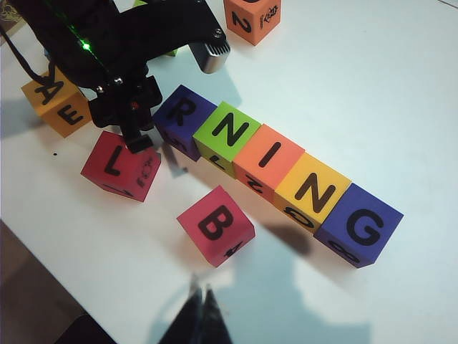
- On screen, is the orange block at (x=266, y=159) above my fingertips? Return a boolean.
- True.
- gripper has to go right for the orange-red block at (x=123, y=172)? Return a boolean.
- false
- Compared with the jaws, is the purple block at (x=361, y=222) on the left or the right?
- Looks like right.
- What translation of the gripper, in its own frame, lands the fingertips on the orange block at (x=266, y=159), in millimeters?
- Using the gripper's own axes, the move from the fingertips to the orange block at (x=266, y=159) is 36 mm to the right, 71 mm down and 208 mm forward.
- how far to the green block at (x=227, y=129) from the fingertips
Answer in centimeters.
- 24.2 cm, roughly.
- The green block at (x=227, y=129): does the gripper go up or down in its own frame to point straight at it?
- In gripper coordinates, the vertical direction toward the green block at (x=227, y=129) is down.
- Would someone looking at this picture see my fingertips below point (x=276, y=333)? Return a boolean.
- False.
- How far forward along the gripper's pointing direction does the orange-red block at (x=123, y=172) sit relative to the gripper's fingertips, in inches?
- Estimated 8.1 in.
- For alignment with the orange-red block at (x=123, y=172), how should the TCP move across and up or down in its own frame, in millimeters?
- Go 102 mm to the left and 85 mm down.
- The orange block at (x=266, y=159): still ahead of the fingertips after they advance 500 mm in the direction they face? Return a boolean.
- false
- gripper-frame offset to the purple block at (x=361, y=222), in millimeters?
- Using the gripper's own axes, the move from the fingertips to the purple block at (x=361, y=222) is 116 mm to the right, 103 mm down and 156 mm forward.
